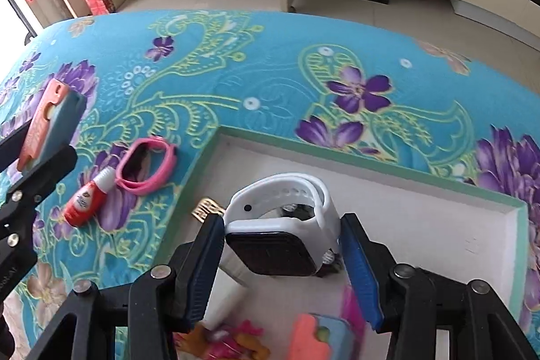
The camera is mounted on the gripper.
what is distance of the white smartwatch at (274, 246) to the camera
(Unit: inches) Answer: Estimated at 4.0 in.
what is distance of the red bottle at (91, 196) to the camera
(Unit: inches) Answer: Estimated at 8.5 in.
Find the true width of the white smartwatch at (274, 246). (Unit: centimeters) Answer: Something like 4.8 cm.
